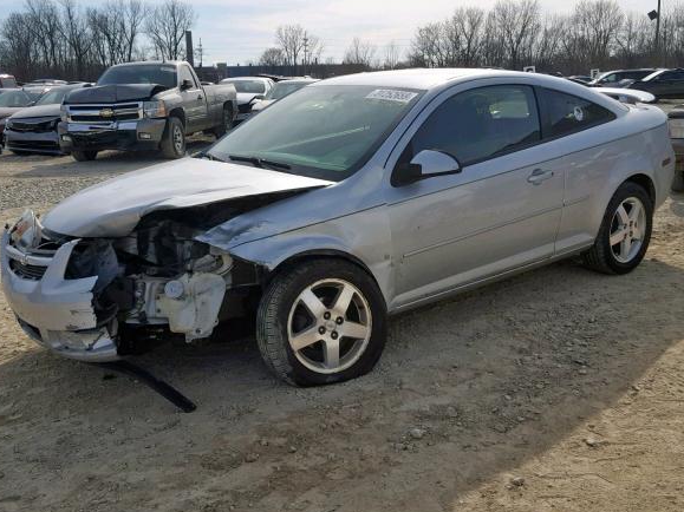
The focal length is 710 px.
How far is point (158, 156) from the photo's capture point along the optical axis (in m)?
15.1

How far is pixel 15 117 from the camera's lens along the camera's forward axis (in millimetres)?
15529

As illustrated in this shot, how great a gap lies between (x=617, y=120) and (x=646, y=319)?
155 cm

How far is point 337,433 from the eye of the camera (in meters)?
3.21

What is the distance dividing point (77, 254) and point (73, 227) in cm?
14

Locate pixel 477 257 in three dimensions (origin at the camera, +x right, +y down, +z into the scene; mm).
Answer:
(815, 10, 4276)

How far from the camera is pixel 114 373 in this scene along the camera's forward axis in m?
3.94

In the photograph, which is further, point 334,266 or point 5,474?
point 334,266

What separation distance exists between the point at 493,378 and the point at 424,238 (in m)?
0.84

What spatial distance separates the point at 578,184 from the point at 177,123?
10.6 metres

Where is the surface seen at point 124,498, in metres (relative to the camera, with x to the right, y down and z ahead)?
(-0.85, 0.95, 2.79)

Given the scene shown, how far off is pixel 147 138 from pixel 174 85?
160 centimetres

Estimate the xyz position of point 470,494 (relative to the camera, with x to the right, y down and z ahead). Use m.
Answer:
(0.50, 0.92, 2.76)

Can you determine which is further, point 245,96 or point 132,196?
point 245,96

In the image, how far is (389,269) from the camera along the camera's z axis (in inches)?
152

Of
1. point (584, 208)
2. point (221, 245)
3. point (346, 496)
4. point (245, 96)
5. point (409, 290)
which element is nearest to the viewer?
point (346, 496)

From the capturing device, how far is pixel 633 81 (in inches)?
1268

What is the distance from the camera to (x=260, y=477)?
9.53 feet

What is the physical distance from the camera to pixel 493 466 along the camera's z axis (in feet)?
9.64

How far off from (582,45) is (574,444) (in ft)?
265

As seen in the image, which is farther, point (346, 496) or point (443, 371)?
point (443, 371)

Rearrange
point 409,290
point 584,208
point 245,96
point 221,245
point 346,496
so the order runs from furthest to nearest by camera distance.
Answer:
point 245,96, point 584,208, point 409,290, point 221,245, point 346,496

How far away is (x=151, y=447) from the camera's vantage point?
10.4 ft
